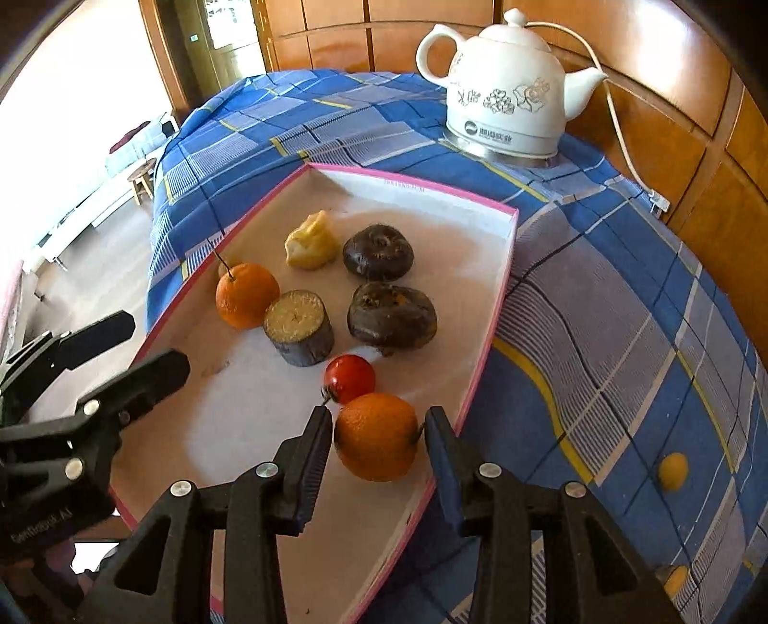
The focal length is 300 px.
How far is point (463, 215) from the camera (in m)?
0.206
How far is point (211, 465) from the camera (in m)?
0.140
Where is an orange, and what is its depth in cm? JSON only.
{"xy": [377, 427], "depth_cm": 11.3}
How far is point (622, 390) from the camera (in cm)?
14.8
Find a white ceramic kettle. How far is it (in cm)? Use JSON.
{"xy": [513, 98], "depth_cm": 20.1}
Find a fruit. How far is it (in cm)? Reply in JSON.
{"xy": [350, 376], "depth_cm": 13.8}
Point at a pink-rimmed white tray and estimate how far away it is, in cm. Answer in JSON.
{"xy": [244, 399], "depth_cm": 15.9}
